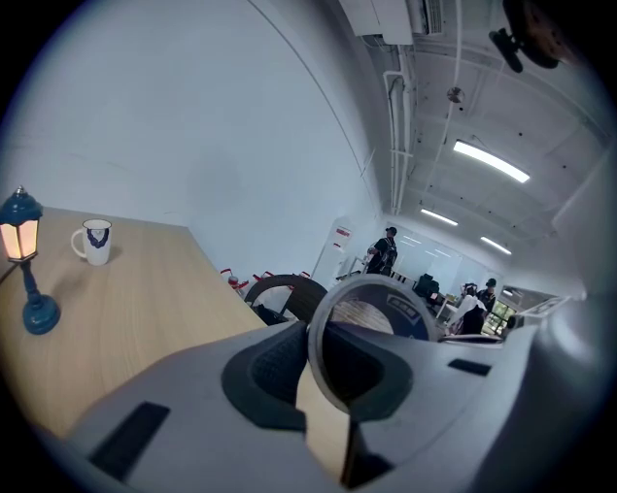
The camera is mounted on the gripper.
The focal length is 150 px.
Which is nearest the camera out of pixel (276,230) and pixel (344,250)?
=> pixel (276,230)
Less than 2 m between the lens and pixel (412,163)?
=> No.
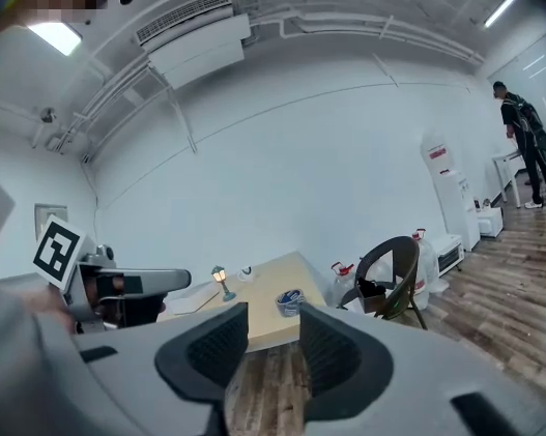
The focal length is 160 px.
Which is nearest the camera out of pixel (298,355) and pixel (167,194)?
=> pixel (298,355)
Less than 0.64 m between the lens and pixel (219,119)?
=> No.
